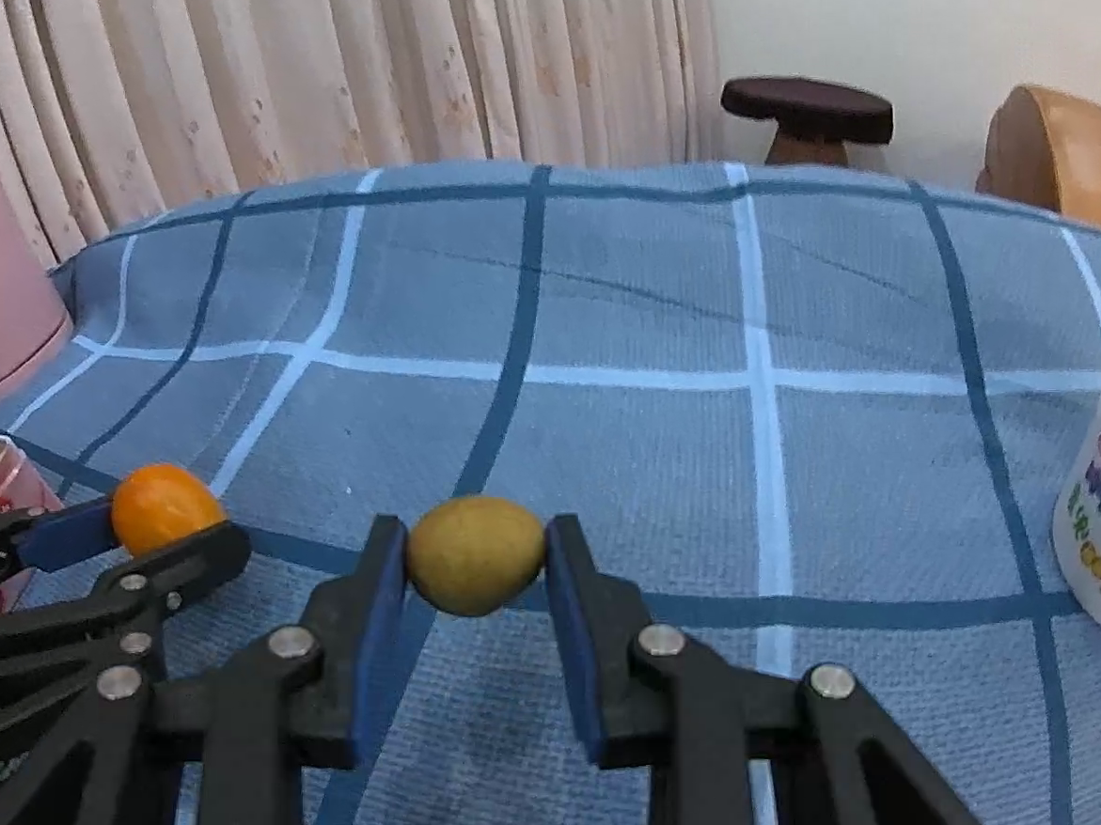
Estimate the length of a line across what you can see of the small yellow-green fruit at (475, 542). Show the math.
True size ≈ 2.5 cm
Endpoints: (475, 496), (475, 615)
Apparent size = 615 − 496 = 119 px
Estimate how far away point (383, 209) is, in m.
0.310
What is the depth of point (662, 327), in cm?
24.1
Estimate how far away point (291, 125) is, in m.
1.099
